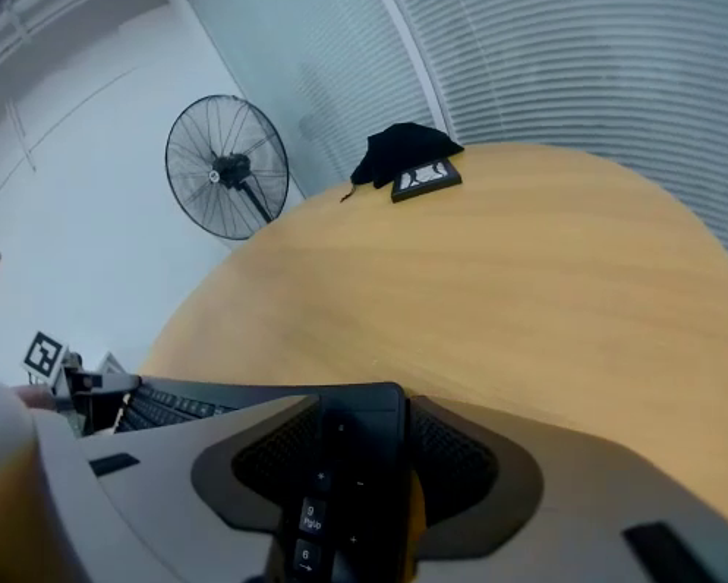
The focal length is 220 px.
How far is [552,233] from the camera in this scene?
14.6 centimetres

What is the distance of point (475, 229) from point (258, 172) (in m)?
1.19

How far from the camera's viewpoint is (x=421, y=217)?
0.26 metres

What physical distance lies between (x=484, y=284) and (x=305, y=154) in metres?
1.26

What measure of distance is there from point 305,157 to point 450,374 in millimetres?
1315

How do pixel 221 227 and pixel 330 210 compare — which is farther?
pixel 221 227

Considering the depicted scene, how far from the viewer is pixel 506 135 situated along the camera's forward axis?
451mm

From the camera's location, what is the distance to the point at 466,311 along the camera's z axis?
0.14 m

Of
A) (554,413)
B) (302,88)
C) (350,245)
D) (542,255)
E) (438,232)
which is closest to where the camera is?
(554,413)

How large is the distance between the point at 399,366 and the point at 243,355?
17.5cm

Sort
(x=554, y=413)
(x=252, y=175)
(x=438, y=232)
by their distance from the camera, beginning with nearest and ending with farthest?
(x=554, y=413), (x=438, y=232), (x=252, y=175)

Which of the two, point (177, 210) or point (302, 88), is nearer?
point (302, 88)

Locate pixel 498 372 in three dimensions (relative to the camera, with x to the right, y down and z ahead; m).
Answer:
(0.070, 0.043, 0.101)

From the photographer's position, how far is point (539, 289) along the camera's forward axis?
0.397 ft

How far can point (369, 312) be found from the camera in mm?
182

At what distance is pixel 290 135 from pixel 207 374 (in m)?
1.26

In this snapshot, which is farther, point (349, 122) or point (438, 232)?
point (349, 122)

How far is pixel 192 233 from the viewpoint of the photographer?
3.998ft

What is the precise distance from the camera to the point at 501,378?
0.10m

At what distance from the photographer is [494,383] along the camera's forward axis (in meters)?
0.10

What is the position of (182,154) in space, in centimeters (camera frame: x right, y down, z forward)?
(-95.1, -69.8, 84.9)

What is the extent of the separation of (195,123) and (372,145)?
0.99 meters

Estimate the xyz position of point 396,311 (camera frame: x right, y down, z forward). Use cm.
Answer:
(2.5, 1.5, 17.0)
